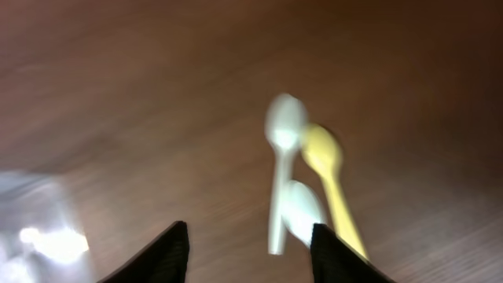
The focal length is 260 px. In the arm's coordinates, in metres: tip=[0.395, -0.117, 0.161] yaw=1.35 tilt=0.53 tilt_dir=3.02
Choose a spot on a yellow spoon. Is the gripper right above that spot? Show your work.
Yellow spoon: at (322, 152)
Where the gripper would land: (259, 189)
Offset right in the image ≈ 0.068 m
Offset up in the image ≈ 0.040 m
Image right, in the arm's axes = (cos(yaw), sin(yaw)) = (cos(1.35), sin(1.35)) = (0.219, 0.976)
Image up, in the arm's axes = (-sin(yaw), cos(yaw)) = (-0.976, 0.219)
Move = offset right × image right + offset up × image up = 0.068 × (0.219, 0.976) + 0.040 × (-0.976, 0.219) = (-0.024, 0.075) m
New position = tip + move = (0.395, -0.117) + (-0.024, 0.075) = (0.371, -0.042) m
Distance to move = √((-0.024)² + 0.075²) = 0.079 m
Lined up (within 0.02 m)? 0.079 ≥ 0.02, so no
